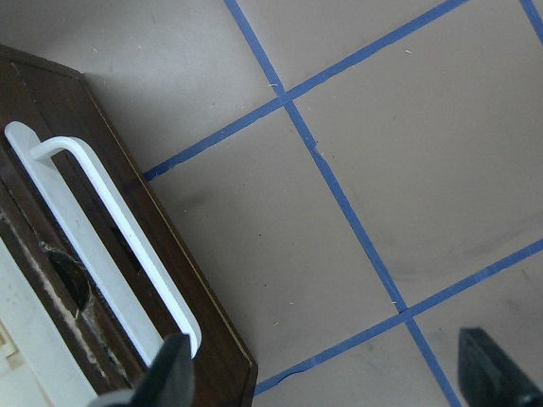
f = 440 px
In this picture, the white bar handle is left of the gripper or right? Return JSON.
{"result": "left"}
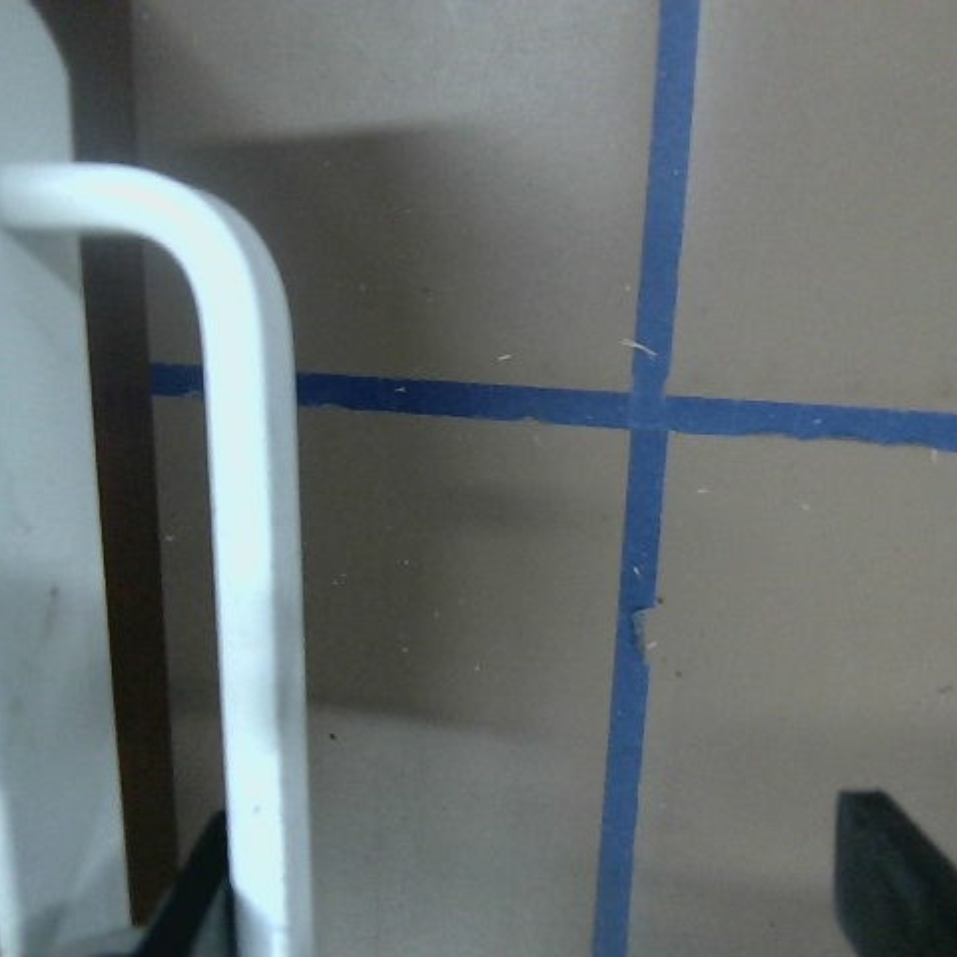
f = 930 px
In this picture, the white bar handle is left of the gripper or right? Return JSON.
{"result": "left"}
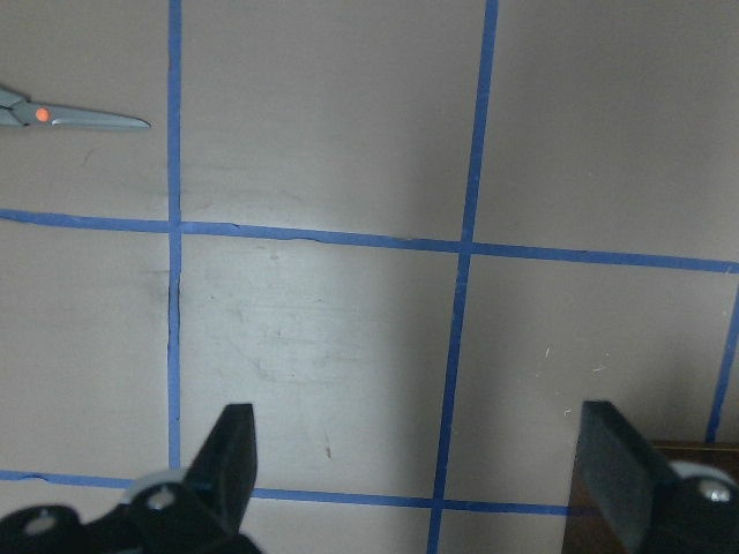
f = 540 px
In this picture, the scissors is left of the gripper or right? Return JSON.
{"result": "left"}
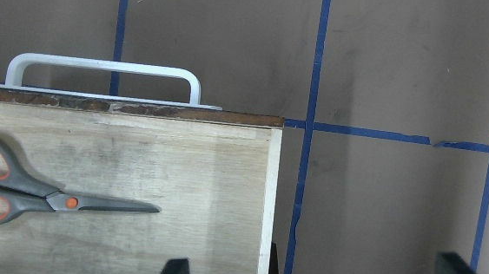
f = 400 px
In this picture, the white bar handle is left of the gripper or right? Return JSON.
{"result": "left"}
